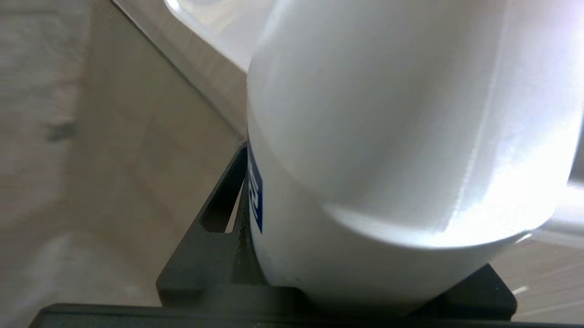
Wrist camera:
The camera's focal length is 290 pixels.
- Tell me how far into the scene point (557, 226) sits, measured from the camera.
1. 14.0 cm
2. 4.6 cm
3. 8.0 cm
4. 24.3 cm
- 4.
